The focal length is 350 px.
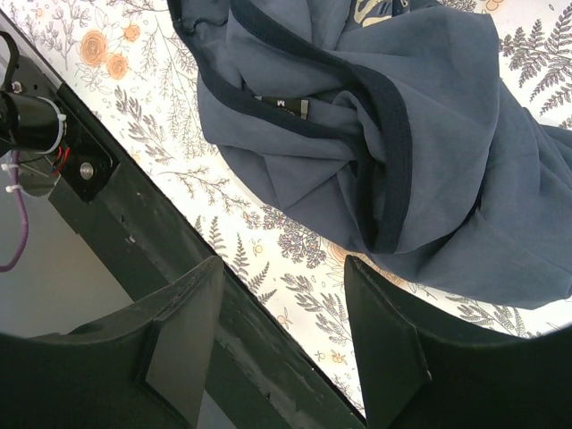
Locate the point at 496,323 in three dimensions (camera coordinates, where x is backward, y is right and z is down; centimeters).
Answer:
(-28.3, 17.1, 8.5)

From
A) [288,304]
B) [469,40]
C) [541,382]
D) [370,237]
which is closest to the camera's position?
[541,382]

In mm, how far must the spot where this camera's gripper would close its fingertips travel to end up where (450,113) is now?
129

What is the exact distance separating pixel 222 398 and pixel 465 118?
0.356 m

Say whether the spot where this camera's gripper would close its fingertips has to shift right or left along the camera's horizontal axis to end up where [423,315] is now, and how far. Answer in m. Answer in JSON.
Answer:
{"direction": "right", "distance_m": 0.035}

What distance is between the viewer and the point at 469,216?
223mm

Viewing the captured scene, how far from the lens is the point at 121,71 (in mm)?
383

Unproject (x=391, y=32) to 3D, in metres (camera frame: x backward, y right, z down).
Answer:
(-0.221, 0.066, -0.118)

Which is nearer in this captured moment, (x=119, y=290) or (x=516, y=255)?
(x=516, y=255)

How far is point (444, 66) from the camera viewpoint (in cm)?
20.7

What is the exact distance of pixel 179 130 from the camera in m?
0.365

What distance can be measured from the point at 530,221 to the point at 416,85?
0.106m

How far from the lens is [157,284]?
394 millimetres

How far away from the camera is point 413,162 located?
0.678ft

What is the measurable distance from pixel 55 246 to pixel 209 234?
9.09 inches

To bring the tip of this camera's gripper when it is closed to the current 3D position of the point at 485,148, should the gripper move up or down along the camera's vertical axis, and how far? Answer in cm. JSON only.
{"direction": "up", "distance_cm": 5.8}

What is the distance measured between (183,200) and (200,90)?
5.09 inches

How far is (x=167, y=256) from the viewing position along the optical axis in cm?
38.7

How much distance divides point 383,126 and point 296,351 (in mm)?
239

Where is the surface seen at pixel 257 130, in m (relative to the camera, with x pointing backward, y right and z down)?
(-0.267, -0.022, -0.067)

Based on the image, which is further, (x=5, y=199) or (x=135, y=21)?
(x=5, y=199)

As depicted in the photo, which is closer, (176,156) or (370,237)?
(370,237)

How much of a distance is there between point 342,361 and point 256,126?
0.746 feet

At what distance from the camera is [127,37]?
37.7 cm

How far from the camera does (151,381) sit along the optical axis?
71mm

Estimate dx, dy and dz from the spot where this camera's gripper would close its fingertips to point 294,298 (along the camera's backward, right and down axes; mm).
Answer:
(-191, 9, 59)

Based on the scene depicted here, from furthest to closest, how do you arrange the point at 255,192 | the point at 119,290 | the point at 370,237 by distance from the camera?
the point at 119,290
the point at 255,192
the point at 370,237
